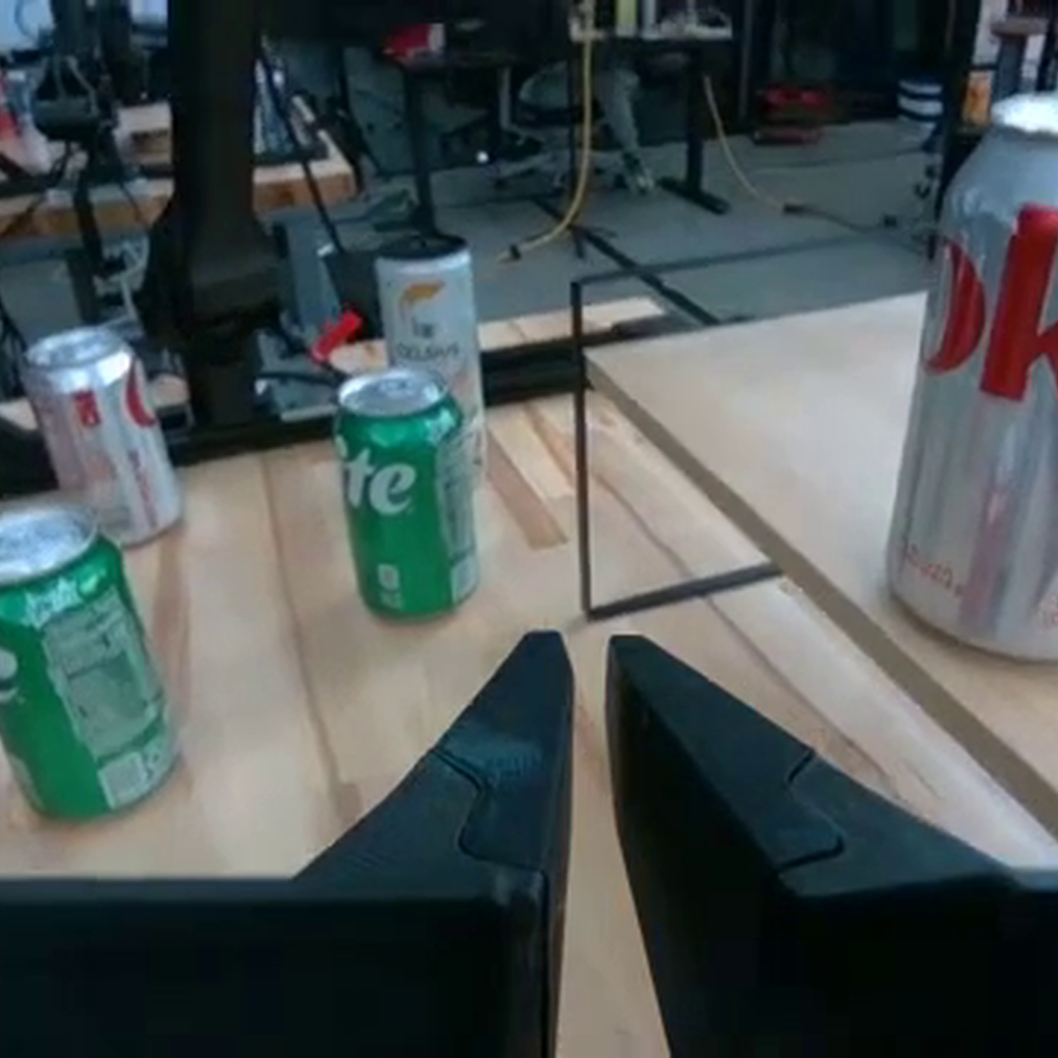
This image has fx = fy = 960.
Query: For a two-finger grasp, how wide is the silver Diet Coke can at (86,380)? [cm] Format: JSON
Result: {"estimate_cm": 6.3}
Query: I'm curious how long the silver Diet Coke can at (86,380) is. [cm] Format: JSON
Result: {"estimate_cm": 13.0}
